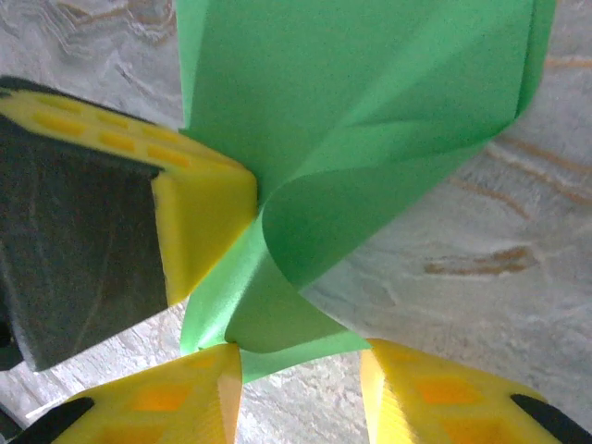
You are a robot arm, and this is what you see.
Query: The green paper sheet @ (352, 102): left or right of the hand? Reply in plain English.
Result: Easy: right.
Query: Along the approach direction, how far must the gripper still advance to reach the green paper sheet? Reply in plain English.
Result: It's 2.7cm.
Query: gripper cam: up or down to line up with the green paper sheet? Reply in plain English.
Result: Move the hand up.
